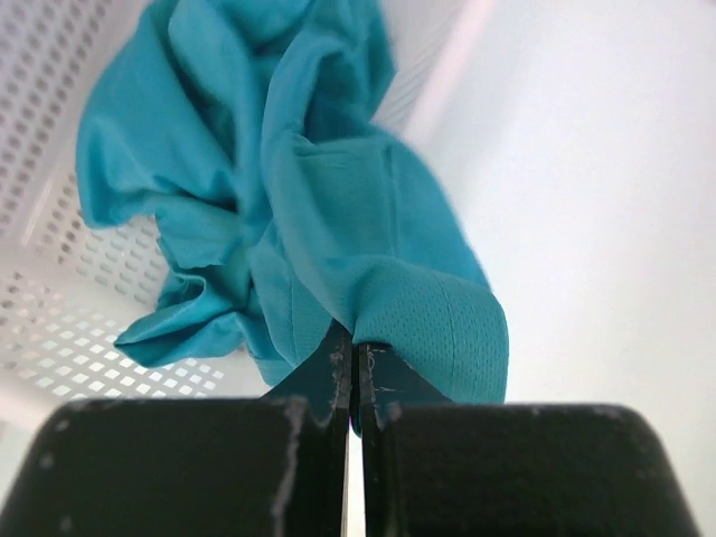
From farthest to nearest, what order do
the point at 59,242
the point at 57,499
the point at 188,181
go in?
1. the point at 59,242
2. the point at 188,181
3. the point at 57,499

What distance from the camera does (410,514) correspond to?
0.03 metres

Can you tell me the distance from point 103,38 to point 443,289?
1.042 ft

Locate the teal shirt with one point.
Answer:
(281, 201)

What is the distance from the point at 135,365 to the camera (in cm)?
27.7

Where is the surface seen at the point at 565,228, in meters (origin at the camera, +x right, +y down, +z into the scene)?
(0.153, -0.032, 0.327)

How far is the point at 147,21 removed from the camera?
0.26 meters

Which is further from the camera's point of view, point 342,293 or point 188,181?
point 188,181

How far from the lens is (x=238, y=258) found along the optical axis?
26.3 centimetres

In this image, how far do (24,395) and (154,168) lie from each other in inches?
5.44

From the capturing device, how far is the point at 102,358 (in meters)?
0.27

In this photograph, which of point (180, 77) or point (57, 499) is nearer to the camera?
point (57, 499)

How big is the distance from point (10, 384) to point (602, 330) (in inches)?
14.90

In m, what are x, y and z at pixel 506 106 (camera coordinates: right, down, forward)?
(0.106, -0.122, 0.320)

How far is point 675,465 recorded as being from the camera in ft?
1.11

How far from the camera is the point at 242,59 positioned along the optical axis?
9.67 inches

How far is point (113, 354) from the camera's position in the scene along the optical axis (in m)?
0.28

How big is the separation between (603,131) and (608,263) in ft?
0.33
